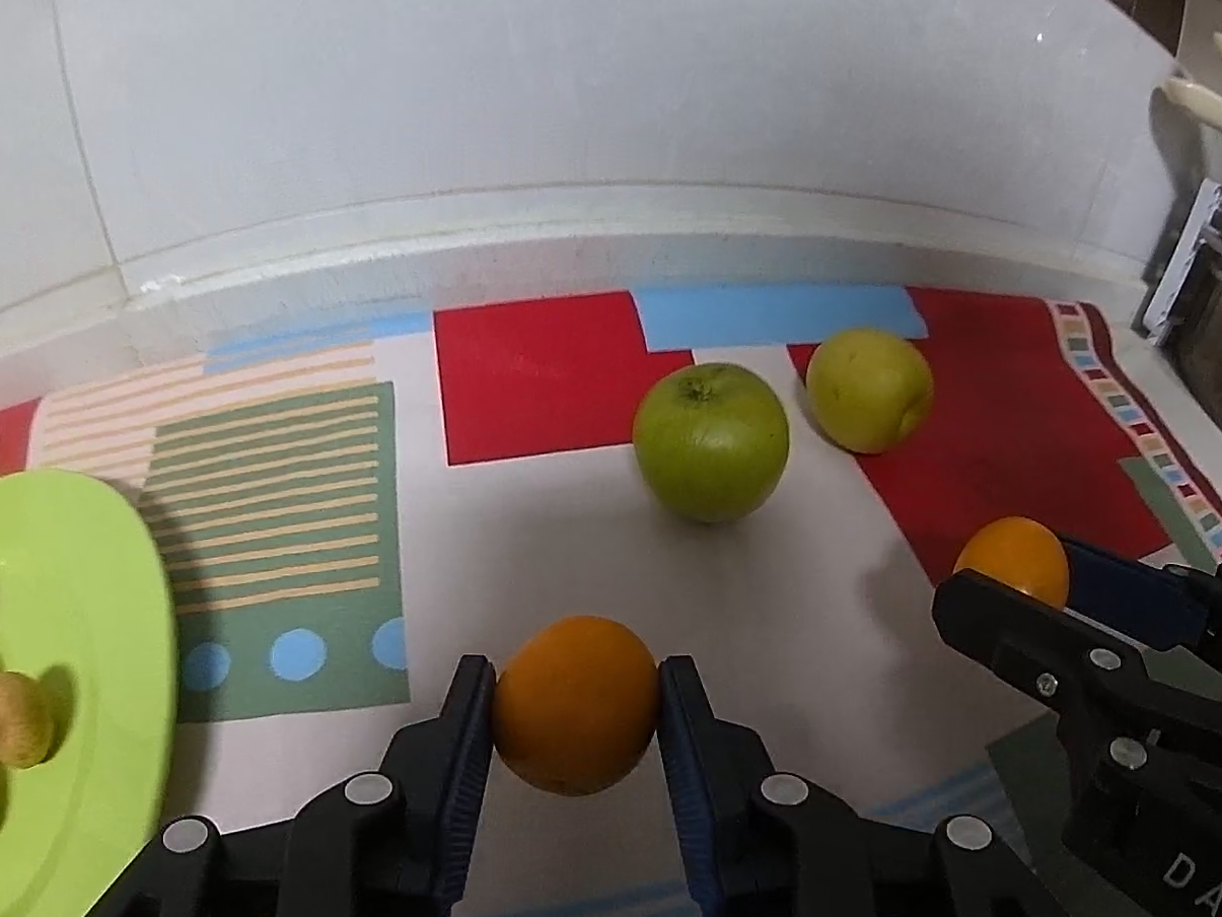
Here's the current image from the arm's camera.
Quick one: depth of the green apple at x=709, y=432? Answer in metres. around 0.174m
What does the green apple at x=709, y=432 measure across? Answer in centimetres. around 4.7cm
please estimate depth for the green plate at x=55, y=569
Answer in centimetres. around 16.2cm
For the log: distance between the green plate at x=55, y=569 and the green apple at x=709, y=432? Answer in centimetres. around 22.5cm
